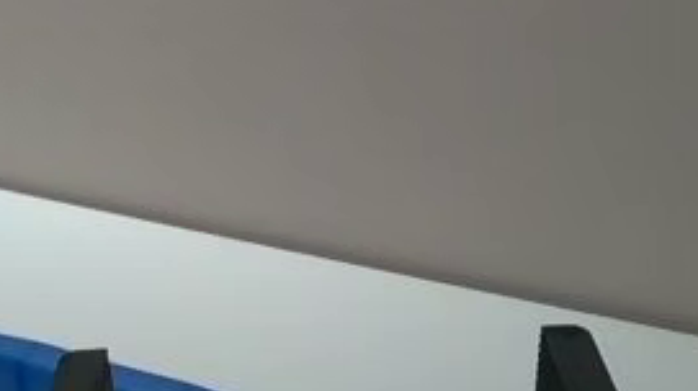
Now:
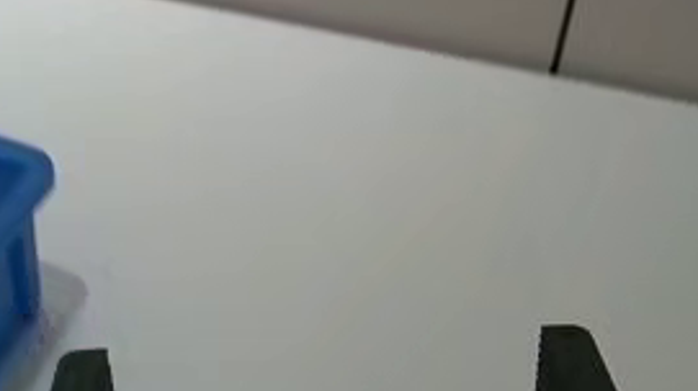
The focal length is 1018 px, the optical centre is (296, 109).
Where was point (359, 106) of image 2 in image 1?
hidden
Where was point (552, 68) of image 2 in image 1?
out of view
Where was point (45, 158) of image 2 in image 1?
out of view
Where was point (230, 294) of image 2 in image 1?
out of view
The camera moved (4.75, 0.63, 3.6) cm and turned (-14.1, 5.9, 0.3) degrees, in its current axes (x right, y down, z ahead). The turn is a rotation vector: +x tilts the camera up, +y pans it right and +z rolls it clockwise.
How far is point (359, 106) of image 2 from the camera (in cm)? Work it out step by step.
Match in image 1: hidden, so can't triangulate
Estimated depth: about 52.4 cm
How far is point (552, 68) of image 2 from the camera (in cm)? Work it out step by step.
Match in image 1: out of view, so can't triangulate
Estimated depth: about 56.9 cm
